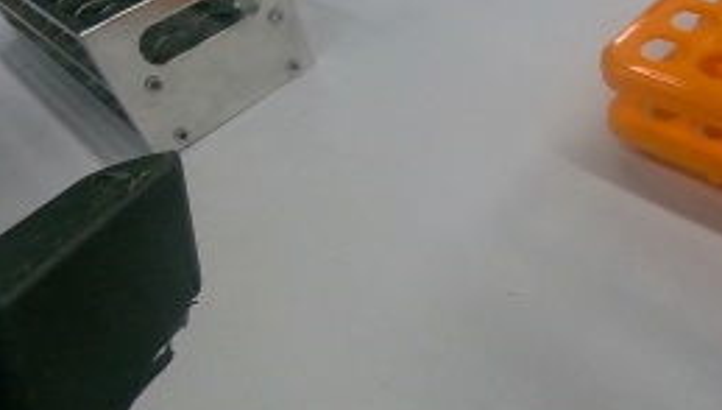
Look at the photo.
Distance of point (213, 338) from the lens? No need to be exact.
around 23 cm
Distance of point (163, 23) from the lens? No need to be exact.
around 31 cm
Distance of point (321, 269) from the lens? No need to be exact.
around 24 cm
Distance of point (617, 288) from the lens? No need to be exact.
around 20 cm
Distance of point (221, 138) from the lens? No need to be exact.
around 32 cm
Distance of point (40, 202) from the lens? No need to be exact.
around 32 cm
